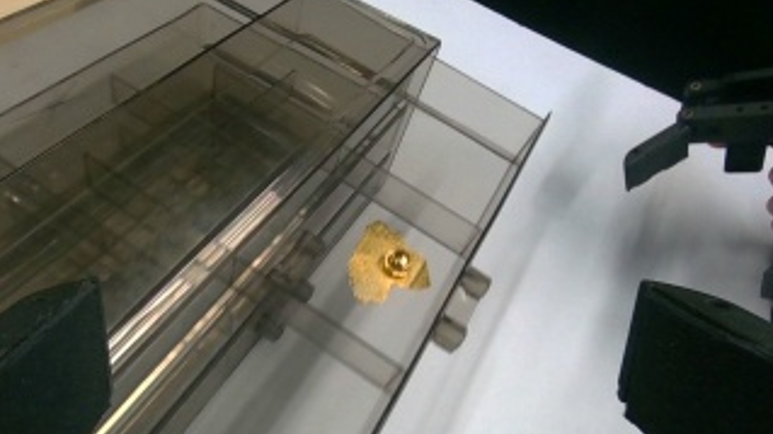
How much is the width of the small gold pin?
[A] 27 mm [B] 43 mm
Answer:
[A] 27 mm
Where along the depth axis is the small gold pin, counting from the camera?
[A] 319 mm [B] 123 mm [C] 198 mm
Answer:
[C] 198 mm
